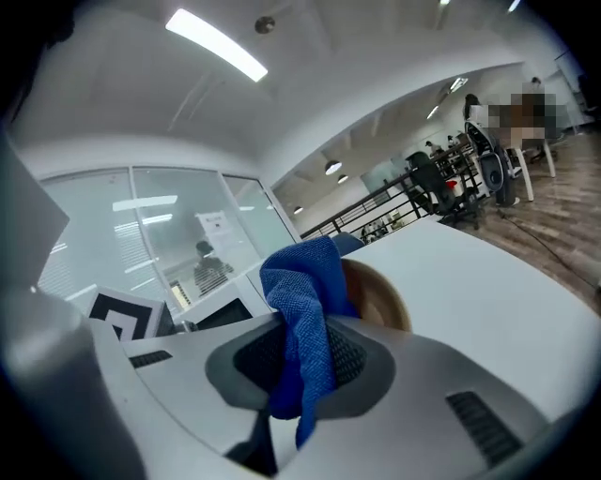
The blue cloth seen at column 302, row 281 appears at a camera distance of 0.1 meters.
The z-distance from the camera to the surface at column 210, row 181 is 1.4 meters.
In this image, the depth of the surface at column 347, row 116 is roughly 1.8 meters.
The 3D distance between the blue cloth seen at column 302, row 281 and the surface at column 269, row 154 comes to 2.8 meters.
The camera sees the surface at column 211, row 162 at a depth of 1.5 meters.
